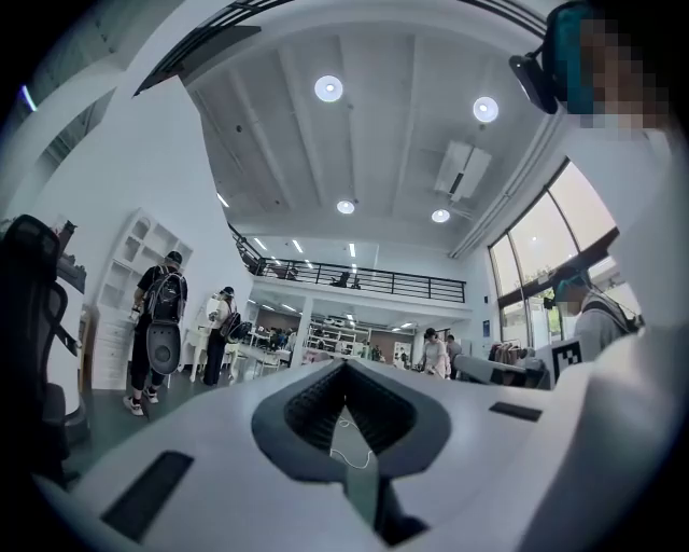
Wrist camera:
Measured from the camera, the spot at (x=196, y=346) is 2.06m away.
The actual distance between the spot at (x=196, y=346) and the spot at (x=468, y=181) is close to 7.30m.
The spot at (x=280, y=278) sits 6.60m from the camera.
The camera sees the spot at (x=403, y=254) at a depth of 6.55m.
Looking at the spot at (x=468, y=181) and the spot at (x=441, y=231), the camera sits closer to the spot at (x=468, y=181).
